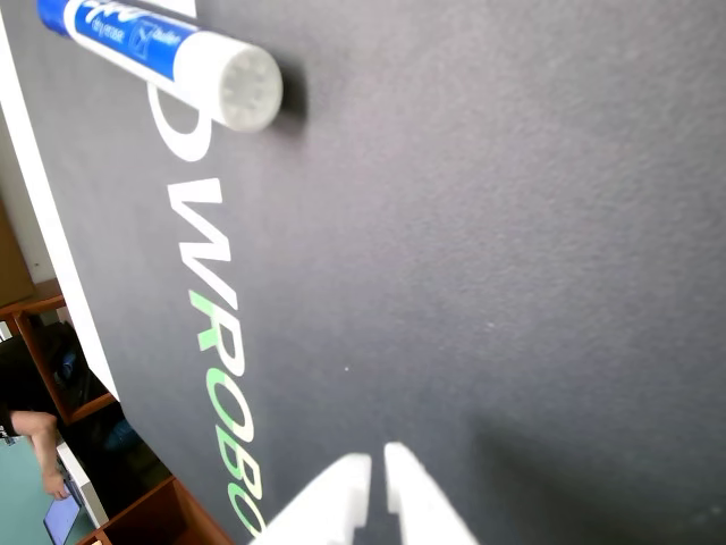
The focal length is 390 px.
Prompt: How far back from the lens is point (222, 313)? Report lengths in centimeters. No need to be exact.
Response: About 16 cm

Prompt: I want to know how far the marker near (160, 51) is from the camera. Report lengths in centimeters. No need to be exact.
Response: About 9 cm

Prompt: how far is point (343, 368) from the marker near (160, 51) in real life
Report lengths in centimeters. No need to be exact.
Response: About 9 cm

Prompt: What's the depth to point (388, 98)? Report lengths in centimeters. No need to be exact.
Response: About 8 cm

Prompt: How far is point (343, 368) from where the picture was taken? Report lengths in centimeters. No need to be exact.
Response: About 12 cm

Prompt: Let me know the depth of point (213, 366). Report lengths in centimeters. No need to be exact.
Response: About 18 cm

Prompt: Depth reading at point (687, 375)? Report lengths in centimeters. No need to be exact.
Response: About 6 cm

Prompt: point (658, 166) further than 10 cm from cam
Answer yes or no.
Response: No

